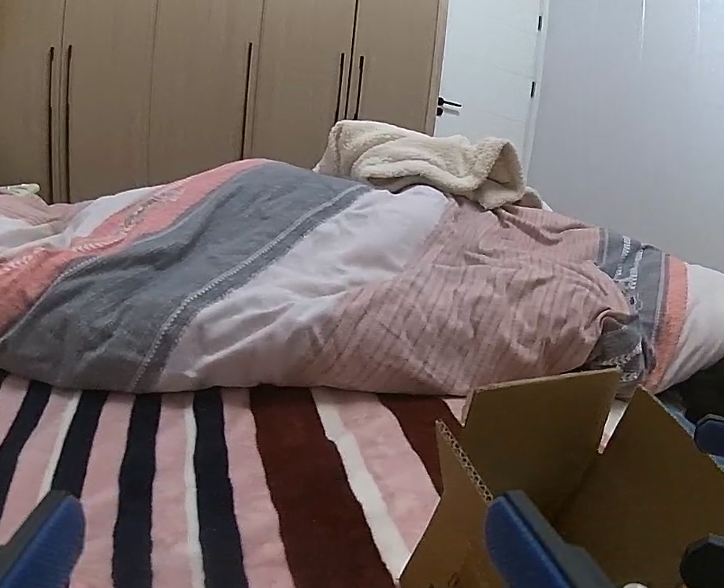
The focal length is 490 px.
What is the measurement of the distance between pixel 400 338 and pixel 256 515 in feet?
0.864

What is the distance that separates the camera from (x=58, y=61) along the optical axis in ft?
5.134

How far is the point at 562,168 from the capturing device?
2778 mm

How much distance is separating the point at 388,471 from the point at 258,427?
14.3cm

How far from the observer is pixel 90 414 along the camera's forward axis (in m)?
0.447

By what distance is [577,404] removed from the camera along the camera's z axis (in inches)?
12.10

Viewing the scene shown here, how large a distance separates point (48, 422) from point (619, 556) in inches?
21.70

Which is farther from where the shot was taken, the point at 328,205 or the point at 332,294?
the point at 328,205

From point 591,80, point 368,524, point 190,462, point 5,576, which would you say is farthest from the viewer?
point 591,80

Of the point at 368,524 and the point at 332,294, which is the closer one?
the point at 368,524

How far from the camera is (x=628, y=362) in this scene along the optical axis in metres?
0.597

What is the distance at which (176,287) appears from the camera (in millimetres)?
528

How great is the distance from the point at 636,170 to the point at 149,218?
2.437 metres

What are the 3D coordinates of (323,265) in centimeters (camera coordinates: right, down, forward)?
(-5.0, -3.7, 63.1)

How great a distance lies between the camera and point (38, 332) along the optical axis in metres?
0.456

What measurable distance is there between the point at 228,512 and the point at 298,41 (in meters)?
2.008

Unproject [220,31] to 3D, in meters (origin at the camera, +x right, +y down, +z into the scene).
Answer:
(-0.544, -1.129, 1.769)

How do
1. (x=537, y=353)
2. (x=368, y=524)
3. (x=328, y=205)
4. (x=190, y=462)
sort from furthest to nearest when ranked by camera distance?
(x=328, y=205), (x=537, y=353), (x=190, y=462), (x=368, y=524)

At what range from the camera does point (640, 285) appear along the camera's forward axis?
2.379 feet

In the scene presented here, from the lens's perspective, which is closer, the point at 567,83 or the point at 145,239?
the point at 145,239

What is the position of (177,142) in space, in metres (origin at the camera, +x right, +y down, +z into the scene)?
(-0.758, -0.669, 1.890)

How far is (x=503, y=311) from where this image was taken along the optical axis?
588 mm

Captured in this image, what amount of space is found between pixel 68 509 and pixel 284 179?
71.7cm
